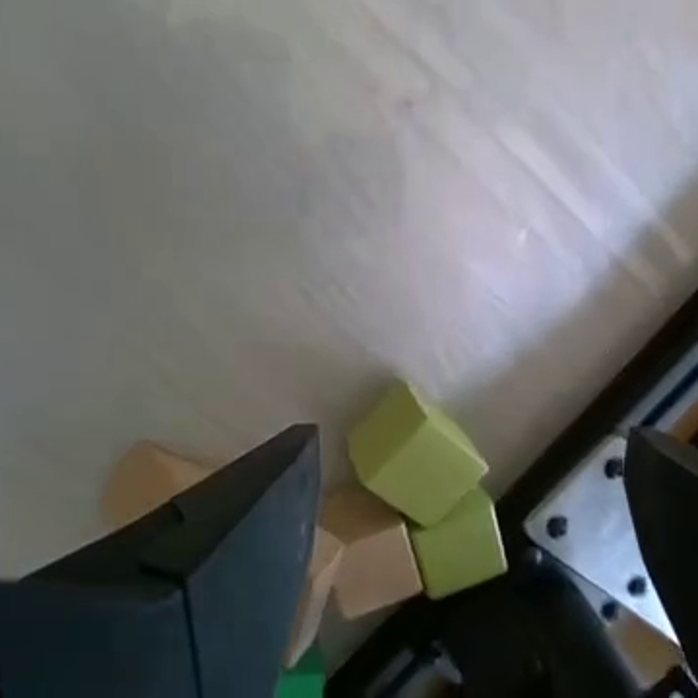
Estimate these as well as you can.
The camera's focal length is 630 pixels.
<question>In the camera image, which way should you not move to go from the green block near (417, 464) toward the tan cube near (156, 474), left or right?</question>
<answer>Right.</answer>
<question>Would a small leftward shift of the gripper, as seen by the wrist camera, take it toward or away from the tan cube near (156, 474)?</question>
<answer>Toward.</answer>
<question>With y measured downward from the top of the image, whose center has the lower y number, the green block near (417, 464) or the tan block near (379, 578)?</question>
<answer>The green block.</answer>
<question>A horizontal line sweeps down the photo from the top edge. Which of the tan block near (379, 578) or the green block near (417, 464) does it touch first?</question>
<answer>The green block.</answer>
